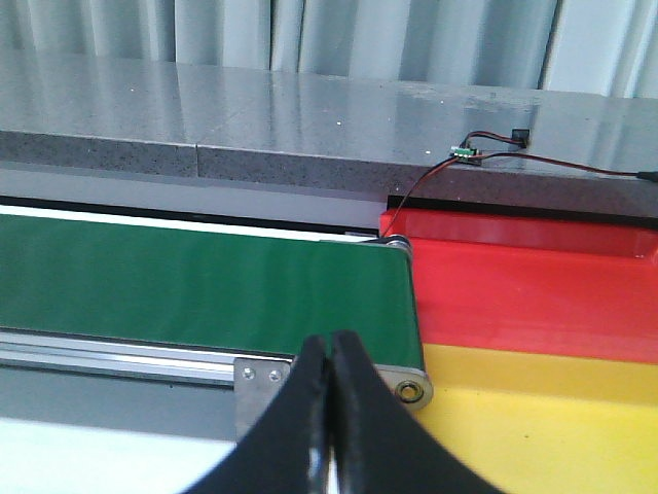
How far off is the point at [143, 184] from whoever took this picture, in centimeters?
60.5 centimeters
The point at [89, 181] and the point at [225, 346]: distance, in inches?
15.9 inches
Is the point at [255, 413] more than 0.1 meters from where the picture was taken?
yep
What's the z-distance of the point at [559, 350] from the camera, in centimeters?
37.0 centimeters
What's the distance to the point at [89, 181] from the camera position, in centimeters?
60.9 centimeters
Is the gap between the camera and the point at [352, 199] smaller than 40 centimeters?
nope
